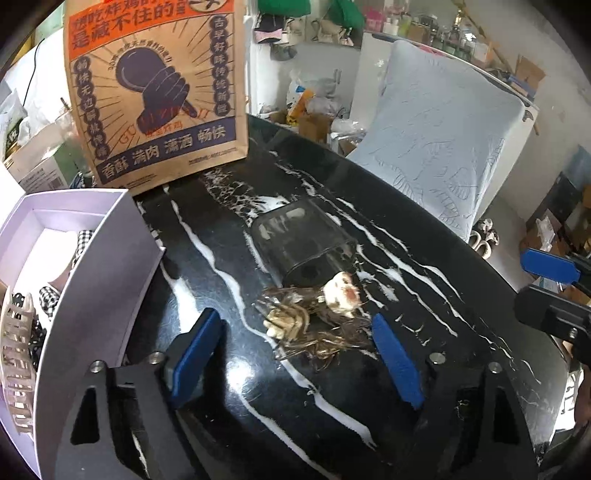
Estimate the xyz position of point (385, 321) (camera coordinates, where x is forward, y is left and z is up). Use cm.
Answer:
(9.4, -4.2, -3.3)

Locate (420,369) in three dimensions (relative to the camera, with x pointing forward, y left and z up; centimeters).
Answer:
(6.1, -4.3, -4.1)

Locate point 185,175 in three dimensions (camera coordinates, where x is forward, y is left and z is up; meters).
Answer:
(0.190, 0.104, 0.071)

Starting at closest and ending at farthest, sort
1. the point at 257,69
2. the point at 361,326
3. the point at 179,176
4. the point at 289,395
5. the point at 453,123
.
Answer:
the point at 289,395 → the point at 361,326 → the point at 179,176 → the point at 453,123 → the point at 257,69

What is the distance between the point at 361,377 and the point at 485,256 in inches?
56.88

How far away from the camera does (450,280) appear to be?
0.14m

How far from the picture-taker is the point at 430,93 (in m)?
0.44

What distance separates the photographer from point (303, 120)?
1.55 meters

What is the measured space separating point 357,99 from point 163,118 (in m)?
1.57

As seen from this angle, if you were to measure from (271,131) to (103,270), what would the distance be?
250 mm

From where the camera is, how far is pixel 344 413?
0.09 m

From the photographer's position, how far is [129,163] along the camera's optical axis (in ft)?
0.49

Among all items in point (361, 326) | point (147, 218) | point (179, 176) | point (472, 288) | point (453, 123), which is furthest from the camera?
point (453, 123)

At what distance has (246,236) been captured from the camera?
0.510 ft

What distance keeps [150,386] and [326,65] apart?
2280 mm

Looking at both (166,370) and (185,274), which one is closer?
(166,370)

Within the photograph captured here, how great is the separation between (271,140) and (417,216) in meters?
0.18

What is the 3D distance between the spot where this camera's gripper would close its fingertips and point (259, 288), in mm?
24

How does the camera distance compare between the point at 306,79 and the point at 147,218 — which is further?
the point at 306,79

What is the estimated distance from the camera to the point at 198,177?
0.644 ft

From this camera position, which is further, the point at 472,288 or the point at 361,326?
the point at 472,288

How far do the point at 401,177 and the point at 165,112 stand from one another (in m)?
0.62

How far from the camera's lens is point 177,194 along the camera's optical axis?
0.18 meters

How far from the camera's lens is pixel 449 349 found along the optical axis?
4.33 inches

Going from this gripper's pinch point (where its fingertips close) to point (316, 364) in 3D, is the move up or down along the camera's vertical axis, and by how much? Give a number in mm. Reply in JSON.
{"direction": "down", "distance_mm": 25}

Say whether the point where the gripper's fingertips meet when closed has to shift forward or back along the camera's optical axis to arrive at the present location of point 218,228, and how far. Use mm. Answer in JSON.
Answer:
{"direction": "forward", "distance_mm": 29}

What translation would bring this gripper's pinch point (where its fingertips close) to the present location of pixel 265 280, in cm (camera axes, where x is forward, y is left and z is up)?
(0.6, 1.7, 1.6)
